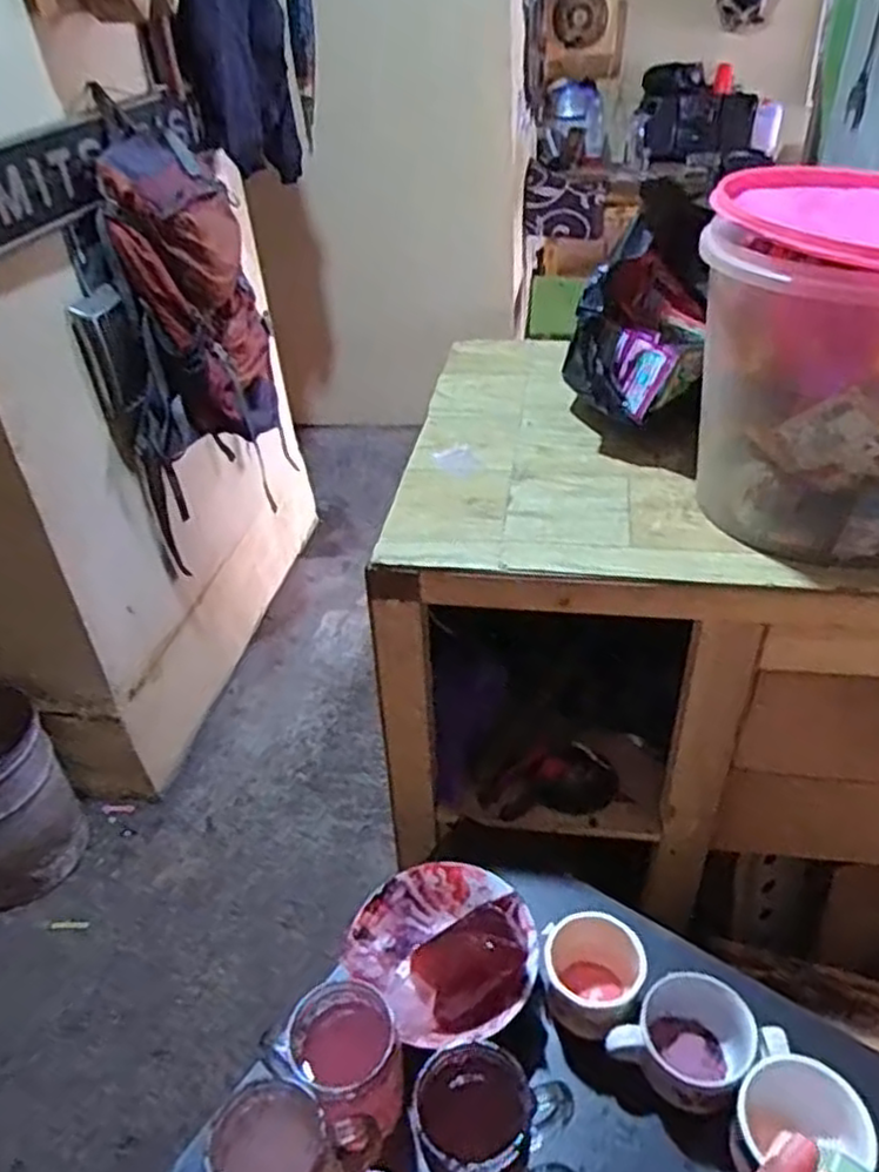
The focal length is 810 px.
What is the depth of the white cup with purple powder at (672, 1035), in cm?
62.7
